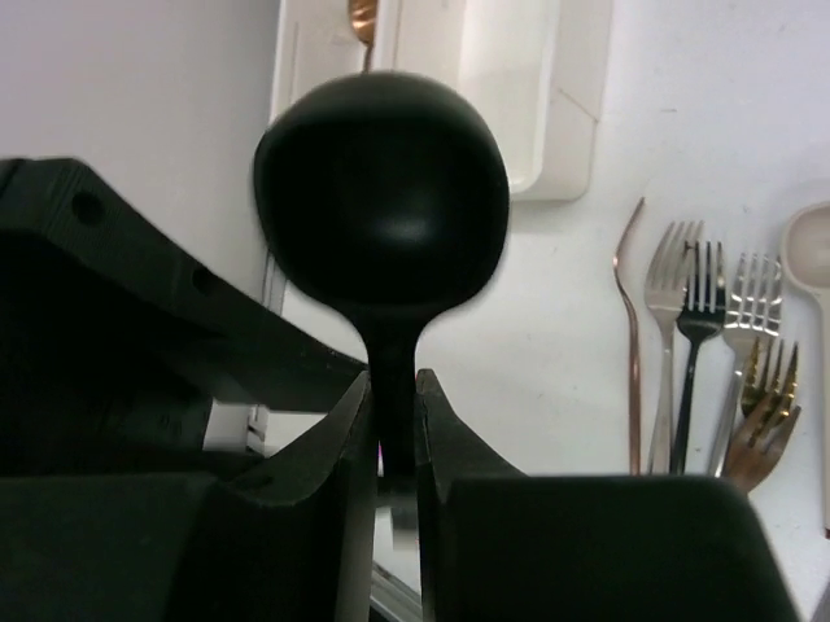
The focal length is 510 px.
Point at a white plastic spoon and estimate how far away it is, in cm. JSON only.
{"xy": [806, 246], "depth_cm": 27.3}
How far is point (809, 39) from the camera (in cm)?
27.7
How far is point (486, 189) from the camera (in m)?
0.095
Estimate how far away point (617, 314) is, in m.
0.344
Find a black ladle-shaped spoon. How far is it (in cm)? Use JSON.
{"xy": [381, 178], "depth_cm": 9.4}
